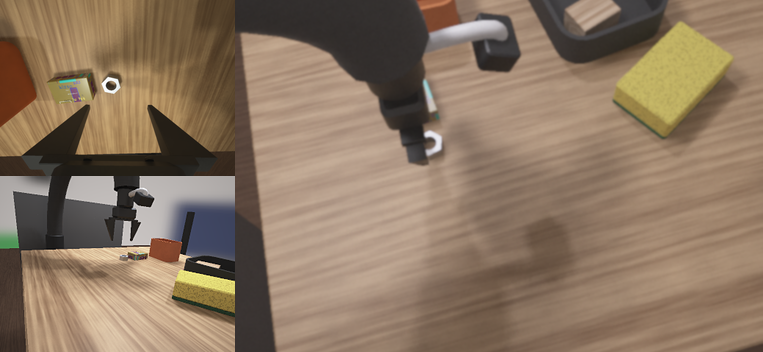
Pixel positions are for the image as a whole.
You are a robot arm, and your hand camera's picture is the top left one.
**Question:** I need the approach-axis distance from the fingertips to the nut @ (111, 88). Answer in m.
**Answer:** Around 0.054 m forward.

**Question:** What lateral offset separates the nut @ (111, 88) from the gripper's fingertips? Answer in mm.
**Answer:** For the nut @ (111, 88): 12 mm left.

